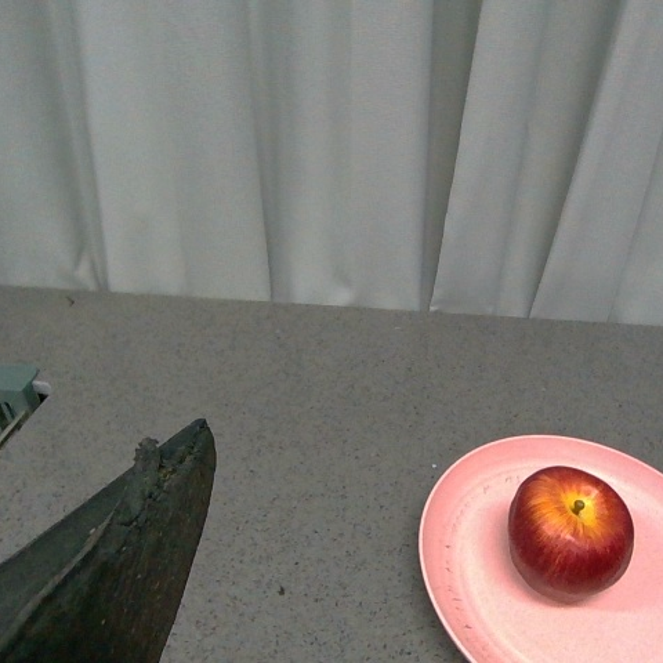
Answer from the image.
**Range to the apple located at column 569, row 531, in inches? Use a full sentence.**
In this image, the depth of the apple located at column 569, row 531 is roughly 13.3 inches.

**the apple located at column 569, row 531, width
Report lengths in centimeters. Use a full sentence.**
Side to side, the width of the apple located at column 569, row 531 is about 7.8 centimeters.

